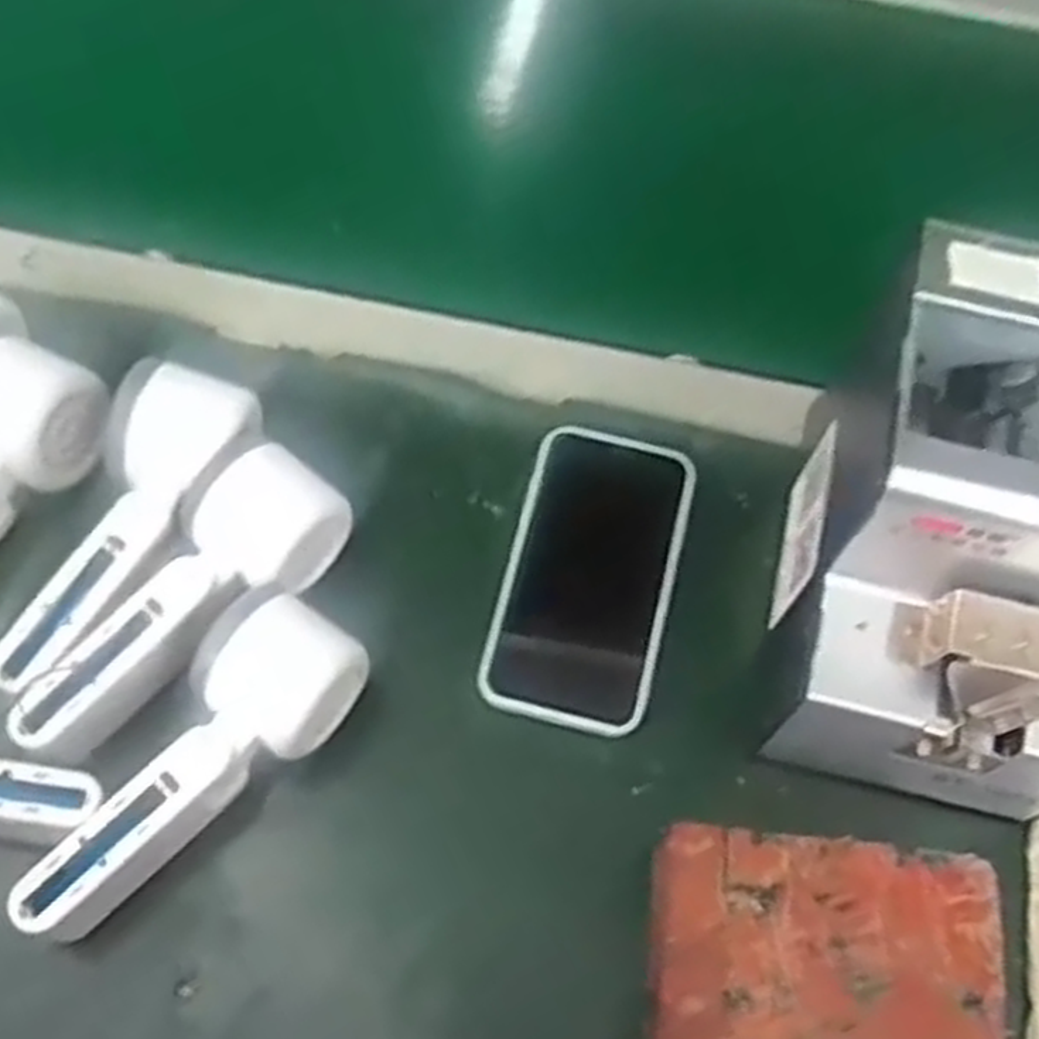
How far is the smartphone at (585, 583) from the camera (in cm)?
51.2
